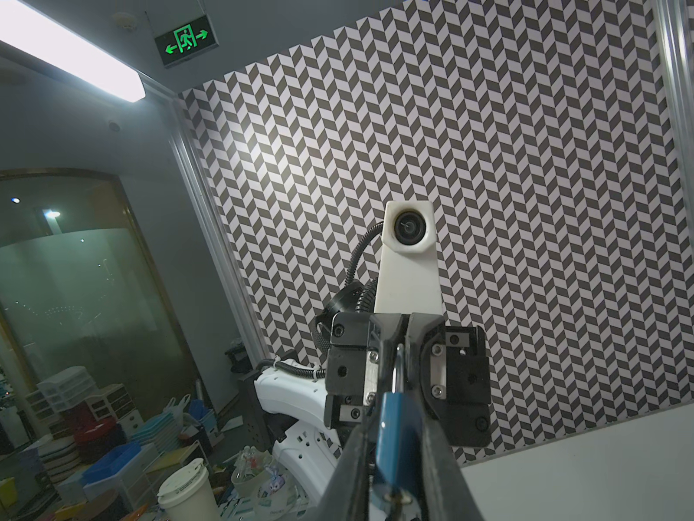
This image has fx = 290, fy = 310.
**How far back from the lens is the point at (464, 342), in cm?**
17.4cm.

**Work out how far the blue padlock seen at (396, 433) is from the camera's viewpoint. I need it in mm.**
69mm.

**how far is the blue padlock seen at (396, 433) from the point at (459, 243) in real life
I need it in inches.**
23.0in.

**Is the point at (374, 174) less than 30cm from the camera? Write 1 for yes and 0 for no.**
0

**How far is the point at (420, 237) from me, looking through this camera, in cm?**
19.0cm.

